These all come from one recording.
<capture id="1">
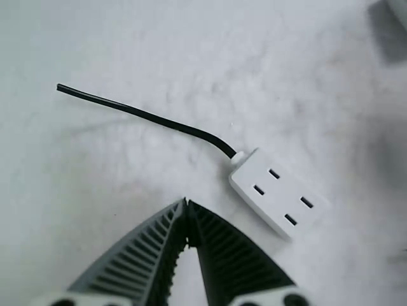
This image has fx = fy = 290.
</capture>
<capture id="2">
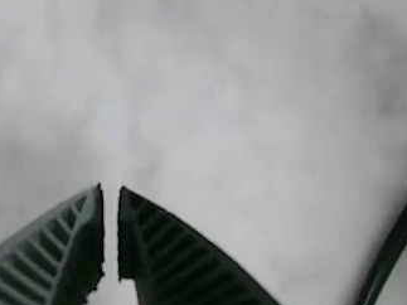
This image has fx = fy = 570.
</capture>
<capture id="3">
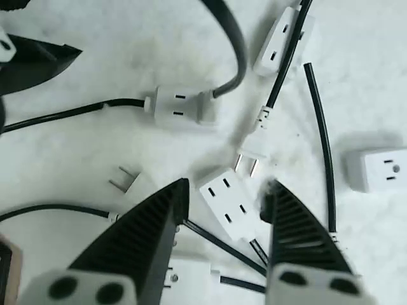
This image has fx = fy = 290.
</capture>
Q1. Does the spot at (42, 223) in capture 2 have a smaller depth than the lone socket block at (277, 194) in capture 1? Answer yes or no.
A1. yes

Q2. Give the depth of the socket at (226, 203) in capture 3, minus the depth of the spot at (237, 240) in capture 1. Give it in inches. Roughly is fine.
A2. 4

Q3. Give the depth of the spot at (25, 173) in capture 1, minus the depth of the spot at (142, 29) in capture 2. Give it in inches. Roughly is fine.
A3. 2

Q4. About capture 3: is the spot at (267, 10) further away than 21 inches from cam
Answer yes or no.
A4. no

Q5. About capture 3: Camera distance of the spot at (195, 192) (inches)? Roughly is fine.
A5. 8

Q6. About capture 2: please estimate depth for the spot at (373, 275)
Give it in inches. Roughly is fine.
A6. 6

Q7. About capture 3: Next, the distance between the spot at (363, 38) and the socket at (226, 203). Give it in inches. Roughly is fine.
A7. 6

